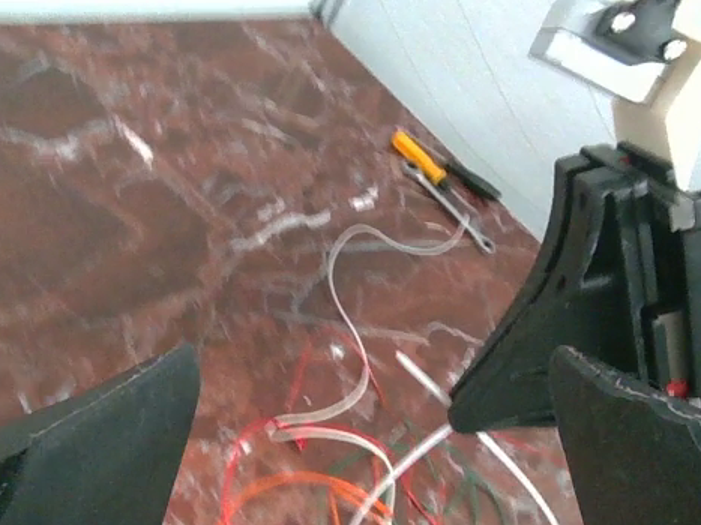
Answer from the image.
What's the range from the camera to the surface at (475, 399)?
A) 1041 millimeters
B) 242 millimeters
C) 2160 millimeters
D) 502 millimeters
B) 242 millimeters

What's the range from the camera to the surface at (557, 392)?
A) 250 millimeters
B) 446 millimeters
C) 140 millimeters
C) 140 millimeters

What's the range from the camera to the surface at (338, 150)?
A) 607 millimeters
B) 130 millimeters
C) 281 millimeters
A) 607 millimeters

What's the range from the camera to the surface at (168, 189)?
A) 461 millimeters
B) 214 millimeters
A) 461 millimeters

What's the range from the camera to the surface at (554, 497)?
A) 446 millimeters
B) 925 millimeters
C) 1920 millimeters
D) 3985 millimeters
A) 446 millimeters

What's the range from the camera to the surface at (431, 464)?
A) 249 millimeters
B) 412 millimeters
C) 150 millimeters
B) 412 millimeters

